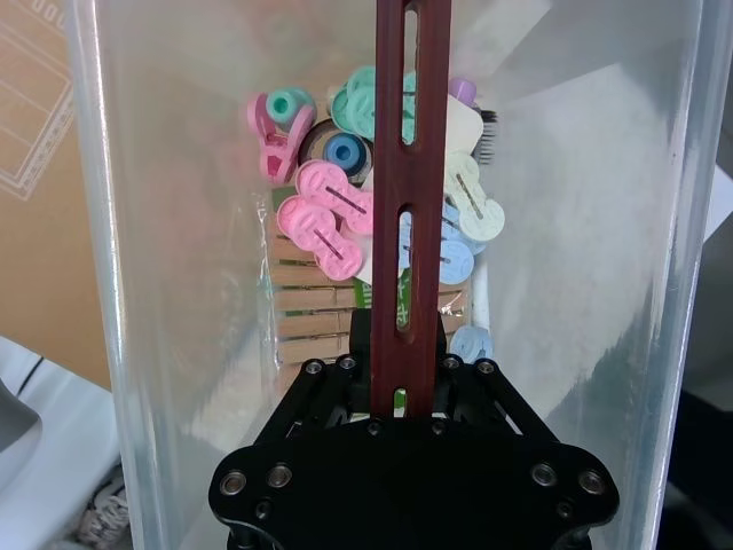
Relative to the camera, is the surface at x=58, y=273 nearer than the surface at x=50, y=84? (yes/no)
No.
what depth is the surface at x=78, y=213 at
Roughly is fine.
~41 cm.
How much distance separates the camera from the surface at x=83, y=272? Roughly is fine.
~43 cm.
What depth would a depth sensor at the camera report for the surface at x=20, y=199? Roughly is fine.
~40 cm.
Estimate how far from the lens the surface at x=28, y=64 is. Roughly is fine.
~35 cm.
